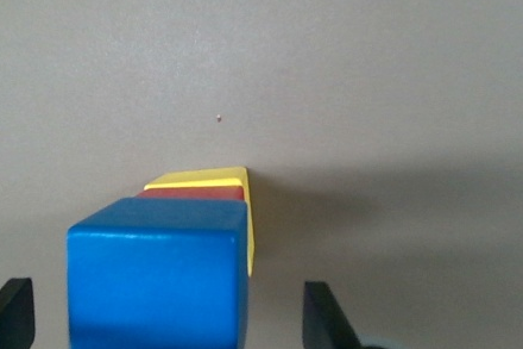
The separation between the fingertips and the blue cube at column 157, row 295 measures 4.6 centimetres.
